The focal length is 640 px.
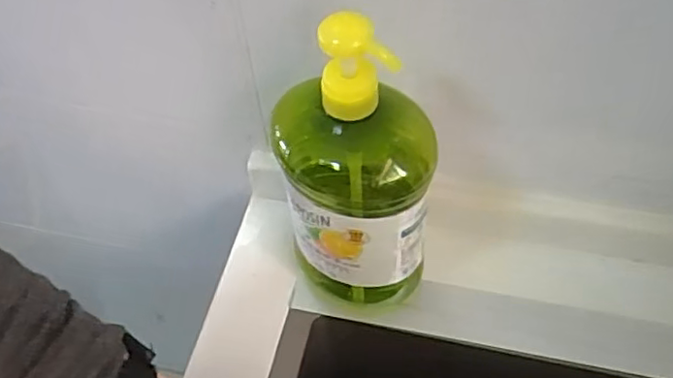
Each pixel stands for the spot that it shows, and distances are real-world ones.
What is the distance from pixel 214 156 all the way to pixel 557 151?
12.21 inches

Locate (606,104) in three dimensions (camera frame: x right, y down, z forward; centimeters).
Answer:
(21.2, -6.7, 50.5)

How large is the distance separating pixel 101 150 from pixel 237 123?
0.501 feet

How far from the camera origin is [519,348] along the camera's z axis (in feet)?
1.718

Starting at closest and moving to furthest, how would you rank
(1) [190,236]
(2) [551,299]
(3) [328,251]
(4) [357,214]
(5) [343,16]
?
(5) [343,16] < (4) [357,214] < (3) [328,251] < (2) [551,299] < (1) [190,236]

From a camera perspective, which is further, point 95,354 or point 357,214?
point 357,214

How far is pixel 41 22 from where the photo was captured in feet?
1.661

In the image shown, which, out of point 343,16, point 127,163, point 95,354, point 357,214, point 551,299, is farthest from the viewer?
point 127,163

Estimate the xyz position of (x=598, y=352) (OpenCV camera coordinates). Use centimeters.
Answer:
(21.3, 13.3, 51.7)

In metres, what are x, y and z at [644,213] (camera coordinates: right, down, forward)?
(0.258, 0.021, 0.536)

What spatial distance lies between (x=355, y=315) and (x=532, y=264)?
0.163m

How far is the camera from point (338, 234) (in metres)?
0.460

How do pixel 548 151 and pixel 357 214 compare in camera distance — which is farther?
pixel 548 151

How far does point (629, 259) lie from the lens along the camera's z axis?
0.559 m

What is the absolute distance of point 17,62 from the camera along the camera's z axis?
0.540 m

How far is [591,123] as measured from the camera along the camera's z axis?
1.687 feet

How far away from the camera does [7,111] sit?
0.588 m

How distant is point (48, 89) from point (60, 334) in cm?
31.0

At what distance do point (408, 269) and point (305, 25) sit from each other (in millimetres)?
204

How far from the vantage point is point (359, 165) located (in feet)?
1.439

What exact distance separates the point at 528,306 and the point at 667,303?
117 mm

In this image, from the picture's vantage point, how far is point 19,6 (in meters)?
0.499
